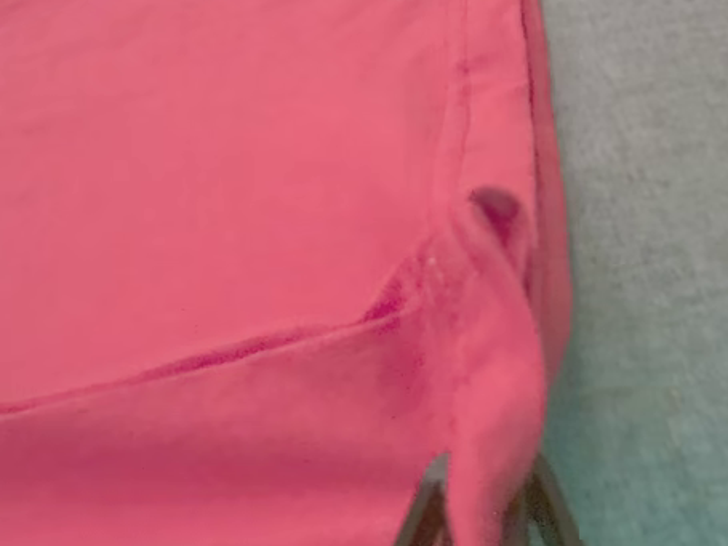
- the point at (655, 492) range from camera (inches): 4.4
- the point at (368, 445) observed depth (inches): 4.6
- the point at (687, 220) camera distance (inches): 5.6
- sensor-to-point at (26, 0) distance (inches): 10.3
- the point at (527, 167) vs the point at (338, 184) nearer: point at (527, 167)
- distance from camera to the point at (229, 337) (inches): 5.6
